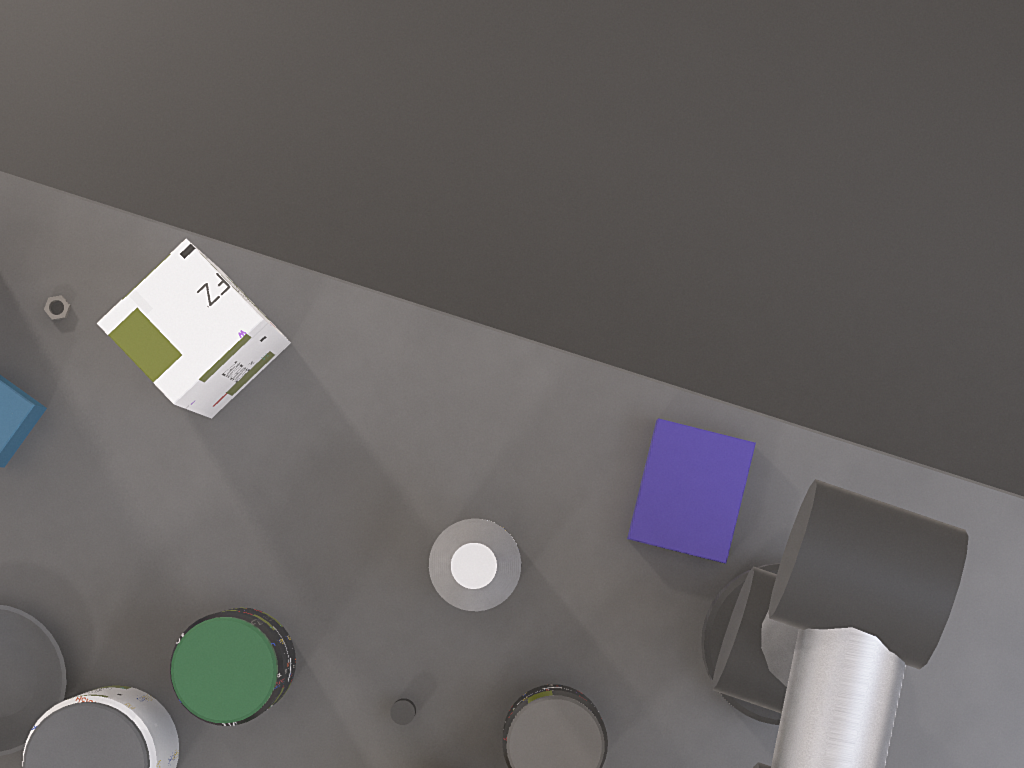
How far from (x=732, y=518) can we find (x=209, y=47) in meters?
1.079

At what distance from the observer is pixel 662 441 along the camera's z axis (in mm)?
1918

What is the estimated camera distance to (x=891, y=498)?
1.944 meters

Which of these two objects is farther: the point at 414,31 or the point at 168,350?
the point at 414,31

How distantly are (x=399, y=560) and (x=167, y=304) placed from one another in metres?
0.306

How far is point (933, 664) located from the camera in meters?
1.938

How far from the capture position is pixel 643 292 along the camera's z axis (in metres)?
2.769

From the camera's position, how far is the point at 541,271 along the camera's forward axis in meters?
2.770

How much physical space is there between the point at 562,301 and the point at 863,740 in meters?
1.230

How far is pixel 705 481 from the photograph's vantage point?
191.6 centimetres

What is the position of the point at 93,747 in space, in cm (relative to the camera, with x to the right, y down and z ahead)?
(-27.6, 23.9, 178.9)

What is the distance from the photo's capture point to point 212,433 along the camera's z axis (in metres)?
1.947

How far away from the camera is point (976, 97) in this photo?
277.9cm

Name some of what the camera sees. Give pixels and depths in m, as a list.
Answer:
- nut (51,302): 1.946 m
- jar (232,666): 1.808 m

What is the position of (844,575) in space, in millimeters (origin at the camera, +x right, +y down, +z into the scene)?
(191, 110, 1557)

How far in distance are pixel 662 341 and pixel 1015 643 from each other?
0.883 meters

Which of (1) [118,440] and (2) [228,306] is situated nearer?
(2) [228,306]

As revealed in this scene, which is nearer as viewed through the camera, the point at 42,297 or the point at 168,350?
the point at 168,350
